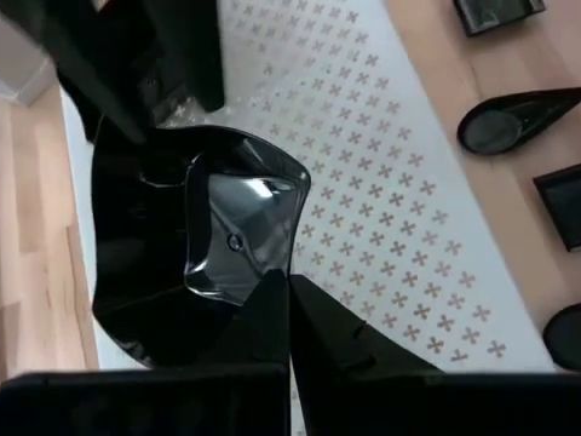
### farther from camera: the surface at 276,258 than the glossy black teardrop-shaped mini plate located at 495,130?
no

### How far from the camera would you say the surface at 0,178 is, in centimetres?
The depth is 47.8 cm.

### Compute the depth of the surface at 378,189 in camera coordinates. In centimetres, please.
Roughly 20.8 cm from the viewpoint.

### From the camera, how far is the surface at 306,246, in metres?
0.211 m, roughly.

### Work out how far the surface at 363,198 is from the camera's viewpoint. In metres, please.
Looks like 0.209 m.

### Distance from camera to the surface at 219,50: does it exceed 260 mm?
no

